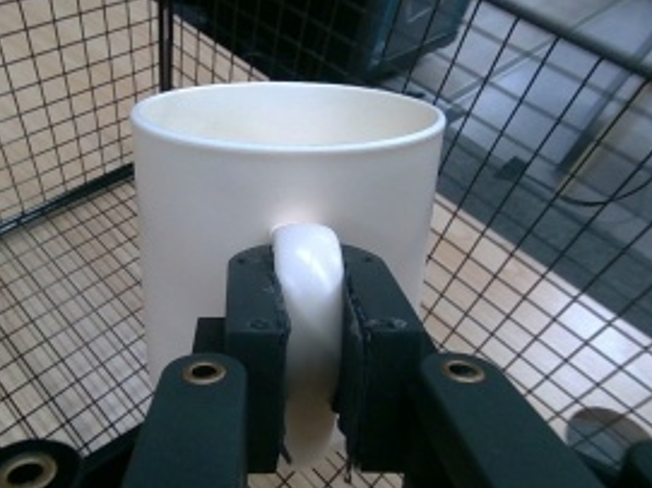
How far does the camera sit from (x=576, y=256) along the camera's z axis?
113.2 cm

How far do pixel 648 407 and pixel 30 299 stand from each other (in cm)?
31.0

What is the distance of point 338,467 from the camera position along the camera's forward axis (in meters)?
0.218

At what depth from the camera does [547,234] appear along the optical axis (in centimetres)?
118.4

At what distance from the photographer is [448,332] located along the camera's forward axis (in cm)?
28.3

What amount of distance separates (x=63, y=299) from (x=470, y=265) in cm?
22.7

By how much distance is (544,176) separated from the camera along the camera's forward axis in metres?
1.378

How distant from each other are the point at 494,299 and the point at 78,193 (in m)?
0.242

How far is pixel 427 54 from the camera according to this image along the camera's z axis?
5.215 feet

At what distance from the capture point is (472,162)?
4.190 ft

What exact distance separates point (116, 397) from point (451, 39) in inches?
63.86

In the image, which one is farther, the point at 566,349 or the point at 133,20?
the point at 133,20

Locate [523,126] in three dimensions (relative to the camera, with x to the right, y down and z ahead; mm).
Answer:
(525, -317, 1497)

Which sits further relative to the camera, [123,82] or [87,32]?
[87,32]

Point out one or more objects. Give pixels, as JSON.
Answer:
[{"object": "handle", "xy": [306, 330]}]

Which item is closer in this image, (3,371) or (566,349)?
(3,371)

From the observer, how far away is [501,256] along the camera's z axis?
1.089 ft

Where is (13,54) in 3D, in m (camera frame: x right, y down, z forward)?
(-0.233, -0.142, 0.366)
